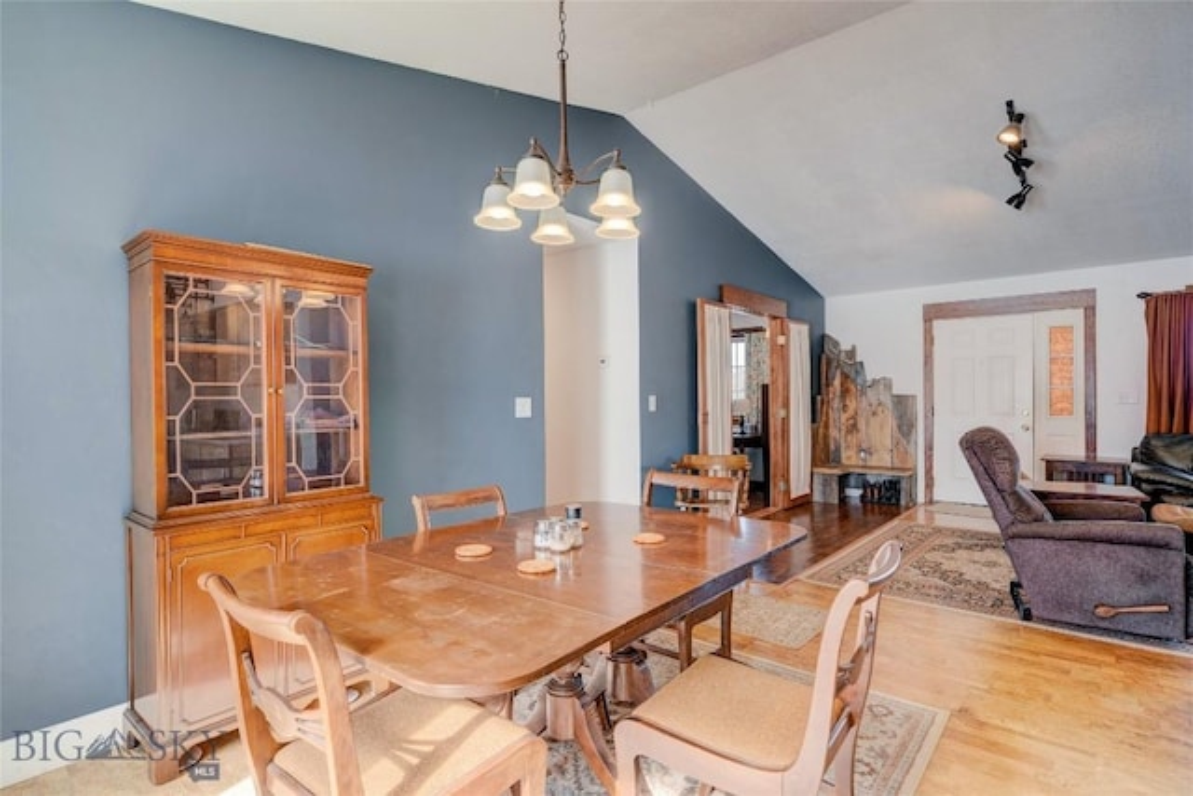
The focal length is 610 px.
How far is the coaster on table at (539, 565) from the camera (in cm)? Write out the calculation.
Opposite edges: (516, 568), (556, 564)
Actual size ≈ 10.9 cm
Apparent size = √((556 − 516)² + (568 − 564)²) = 40 px
Depth = focal length × actual size / apparent size = 610 × 10.9 / 40 = 166.2 cm
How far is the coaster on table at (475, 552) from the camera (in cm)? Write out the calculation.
Opposite edges: (454, 551), (492, 551)
Actual size ≈ 11.5 cm
Apparent size = 492 − 454 = 38 px
Depth = focal length × actual size / apparent size = 610 × 11.5 / 38 = 184.6 cm
